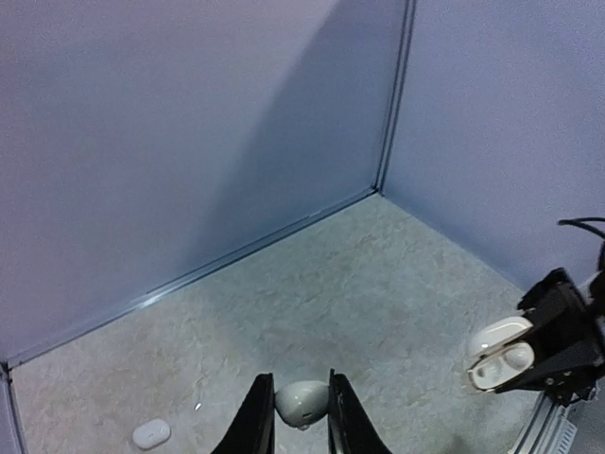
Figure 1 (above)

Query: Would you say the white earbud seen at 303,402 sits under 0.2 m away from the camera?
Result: yes
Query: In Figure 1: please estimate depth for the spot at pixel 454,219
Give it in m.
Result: approximately 0.884 m
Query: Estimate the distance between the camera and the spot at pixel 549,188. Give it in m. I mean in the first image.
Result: approximately 0.617 m
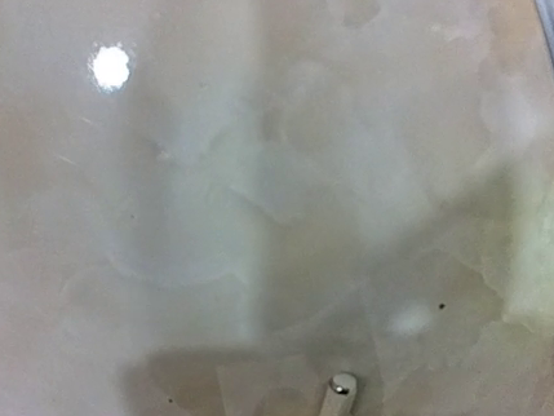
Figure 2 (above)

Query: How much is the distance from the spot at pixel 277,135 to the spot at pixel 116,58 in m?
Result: approximately 0.028 m
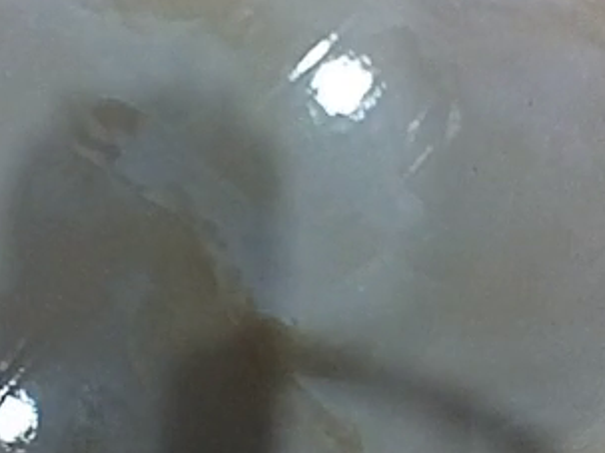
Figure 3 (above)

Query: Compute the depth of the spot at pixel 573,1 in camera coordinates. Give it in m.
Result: approximately 0.093 m
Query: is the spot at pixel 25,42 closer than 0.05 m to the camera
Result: no
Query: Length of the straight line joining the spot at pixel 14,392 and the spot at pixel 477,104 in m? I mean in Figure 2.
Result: approximately 0.114 m
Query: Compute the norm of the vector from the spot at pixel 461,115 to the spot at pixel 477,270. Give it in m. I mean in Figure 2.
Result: approximately 0.032 m
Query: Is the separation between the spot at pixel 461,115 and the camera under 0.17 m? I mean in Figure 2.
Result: yes
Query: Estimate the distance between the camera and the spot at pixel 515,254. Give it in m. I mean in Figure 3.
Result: approximately 0.095 m
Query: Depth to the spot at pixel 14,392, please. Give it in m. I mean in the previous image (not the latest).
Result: approximately 0.083 m
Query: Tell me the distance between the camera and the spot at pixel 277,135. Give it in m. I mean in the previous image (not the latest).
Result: approximately 0.069 m
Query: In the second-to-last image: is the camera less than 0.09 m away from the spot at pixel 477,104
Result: yes
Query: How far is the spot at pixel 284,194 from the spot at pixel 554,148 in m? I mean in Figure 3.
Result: approximately 0.040 m
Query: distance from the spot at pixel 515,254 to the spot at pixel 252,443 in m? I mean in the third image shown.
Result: approximately 0.046 m
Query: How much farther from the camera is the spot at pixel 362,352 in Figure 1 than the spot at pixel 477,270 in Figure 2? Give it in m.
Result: 0.489 m
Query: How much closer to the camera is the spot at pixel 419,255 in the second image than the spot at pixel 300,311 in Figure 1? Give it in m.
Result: 0.567 m
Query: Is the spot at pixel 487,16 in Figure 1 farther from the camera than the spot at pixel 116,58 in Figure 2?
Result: yes
